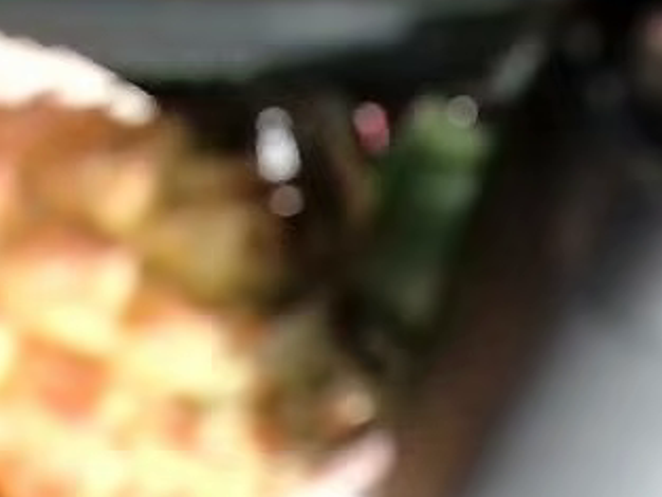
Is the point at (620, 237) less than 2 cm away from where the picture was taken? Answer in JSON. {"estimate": false}
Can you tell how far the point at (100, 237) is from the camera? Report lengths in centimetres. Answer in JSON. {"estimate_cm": 8.5}
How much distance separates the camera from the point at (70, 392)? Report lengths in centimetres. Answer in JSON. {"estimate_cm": 8.2}
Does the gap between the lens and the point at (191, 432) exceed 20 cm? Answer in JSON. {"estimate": false}
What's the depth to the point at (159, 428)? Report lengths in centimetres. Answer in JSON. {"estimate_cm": 8.8}
